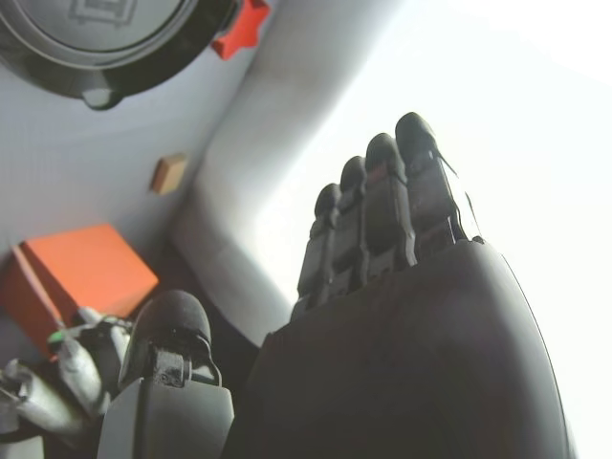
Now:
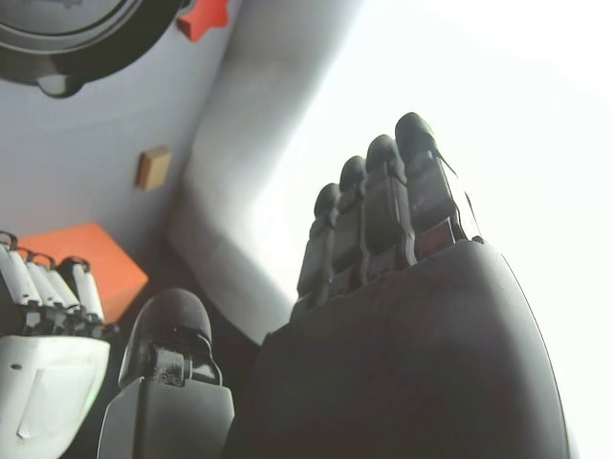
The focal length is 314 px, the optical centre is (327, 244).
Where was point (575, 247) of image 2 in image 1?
[564, 267]
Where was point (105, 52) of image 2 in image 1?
[146, 68]
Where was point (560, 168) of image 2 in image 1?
[555, 196]
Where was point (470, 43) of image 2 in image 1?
[480, 78]
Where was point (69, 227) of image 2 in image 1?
[84, 227]
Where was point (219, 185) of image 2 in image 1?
[229, 192]
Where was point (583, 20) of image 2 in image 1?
[583, 65]
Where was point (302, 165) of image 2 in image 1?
[313, 178]
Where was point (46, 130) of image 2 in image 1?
[79, 137]
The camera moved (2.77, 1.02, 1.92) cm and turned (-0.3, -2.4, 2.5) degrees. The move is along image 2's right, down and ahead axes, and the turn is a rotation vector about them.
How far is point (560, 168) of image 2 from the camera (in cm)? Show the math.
In image 1: (555, 196)
Lens distortion: small
With the camera's turn undone = (555, 196) rotated by (0.3, 2.4, -2.5) degrees = (573, 182)
Parallax in y = 182 − 168 = 14 px
Pixels from centre = 182 − 244 = -62 px
Depth = (focal length × move down − pixels from centre × move ahead) / parallax = (314 × 1.02 − (-62) × 1.92) / 14 = (320.28 − (-119.04)) / 14 = 439.32 / 14 = 31.4 cm
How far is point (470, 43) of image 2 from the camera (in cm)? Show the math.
In image 1: (480, 78)
Lens distortion: small
With the camera's turn undone = (480, 78) rotated by (0.3, 2.4, -2.5) degrees = (489, 65)
Parallax in y = 65 − 43 = 22 px
Pixels from centre = 65 − 244 = -179 px
Depth = (focal length × move down − pixels from centre × move ahead) / parallax = (314 × 1.02 − (-179) × 1.92) / 22 = (320.28 − (-343.68)) / 22 = 663.96 / 22 = 30.2 cm
